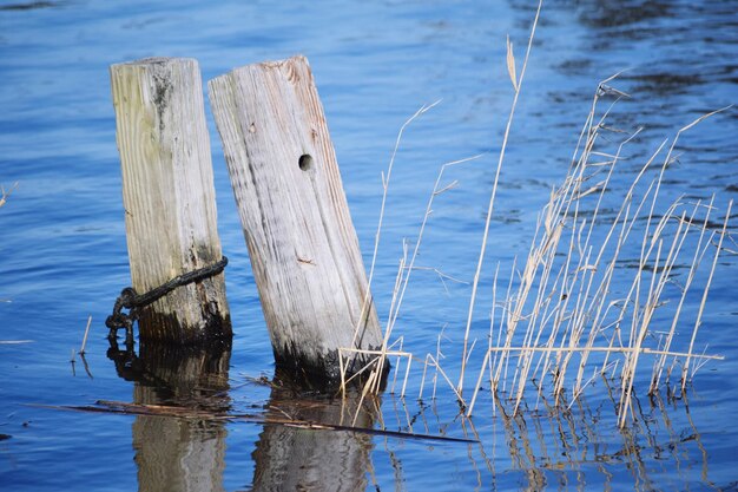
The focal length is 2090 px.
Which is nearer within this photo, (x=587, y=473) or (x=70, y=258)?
(x=587, y=473)

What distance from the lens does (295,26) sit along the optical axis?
33062 millimetres

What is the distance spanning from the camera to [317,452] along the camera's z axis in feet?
34.2

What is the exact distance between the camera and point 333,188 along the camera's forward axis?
11148 millimetres

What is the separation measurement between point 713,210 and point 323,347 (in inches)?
293

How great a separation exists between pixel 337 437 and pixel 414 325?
3.77 meters

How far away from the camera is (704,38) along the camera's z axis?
3045 cm

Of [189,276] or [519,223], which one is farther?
[519,223]

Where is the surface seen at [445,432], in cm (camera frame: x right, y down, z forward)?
(40, 99, 1109)

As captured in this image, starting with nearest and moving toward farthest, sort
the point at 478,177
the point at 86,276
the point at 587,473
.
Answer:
the point at 587,473 < the point at 86,276 < the point at 478,177

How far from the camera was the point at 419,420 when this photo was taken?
37.4 feet

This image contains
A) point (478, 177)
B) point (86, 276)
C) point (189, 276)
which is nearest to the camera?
point (189, 276)

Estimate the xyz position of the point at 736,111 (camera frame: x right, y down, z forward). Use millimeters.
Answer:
(4237, -1551, 24125)

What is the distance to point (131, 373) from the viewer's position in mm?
12555

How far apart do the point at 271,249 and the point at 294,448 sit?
1.22m

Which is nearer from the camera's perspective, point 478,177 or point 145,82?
point 145,82

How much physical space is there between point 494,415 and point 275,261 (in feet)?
4.87

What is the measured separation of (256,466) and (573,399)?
217 centimetres

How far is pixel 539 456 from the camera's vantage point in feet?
34.4

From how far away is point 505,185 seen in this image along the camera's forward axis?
2031 centimetres

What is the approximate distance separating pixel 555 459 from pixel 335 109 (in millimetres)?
15474

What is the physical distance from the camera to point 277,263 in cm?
1121

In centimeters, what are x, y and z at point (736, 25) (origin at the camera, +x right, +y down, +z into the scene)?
(567, -340, 3228)
